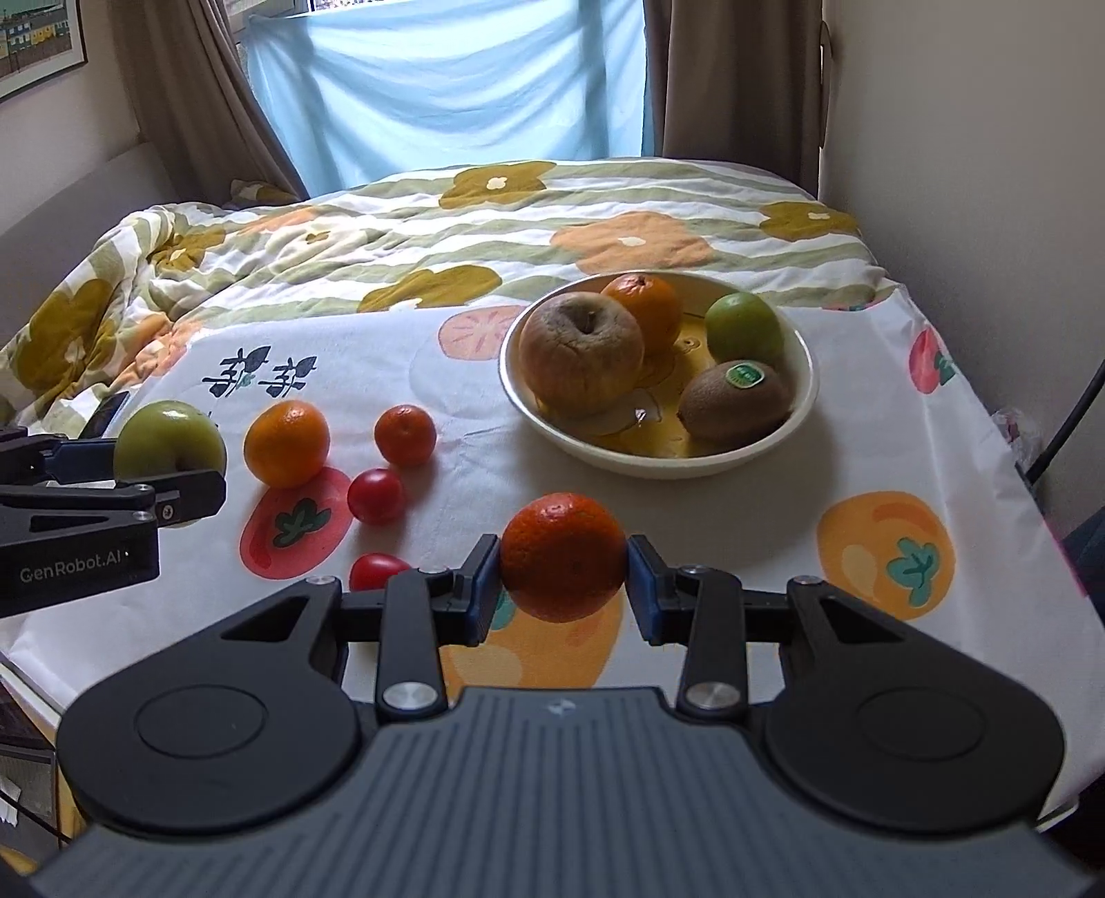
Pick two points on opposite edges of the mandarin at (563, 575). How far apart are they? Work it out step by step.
True size: about 3.5 cm
Opposite edges: (560, 492), (566, 623)
Size in the image = sqrt((566 - 560)^2 + (623 - 492)^2) = 131 px
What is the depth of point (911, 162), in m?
0.789
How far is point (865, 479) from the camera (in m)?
0.266
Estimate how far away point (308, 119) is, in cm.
135.3
